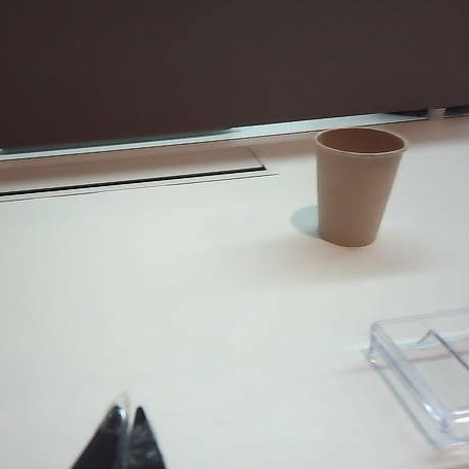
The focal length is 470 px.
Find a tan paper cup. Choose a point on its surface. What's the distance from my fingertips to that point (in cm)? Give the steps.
Where the fingertips would meet: at (125, 425), depth ≈ 9.5 cm
Tan paper cup: at (358, 157), depth ≈ 38.0 cm
Ahead = object depth - fingertip depth = 38.0 - 9.5 = 28.5 cm
Right of the fingertips ≈ 16.1 cm
Down from the fingertips ≈ -10.4 cm
Distance = √(ahead² + right² + down²) = √(28.5² + 16.1² + (-10.4)²) = 34.3 cm
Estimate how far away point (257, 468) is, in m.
0.249
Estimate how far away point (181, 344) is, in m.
0.336
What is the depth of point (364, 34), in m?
0.649
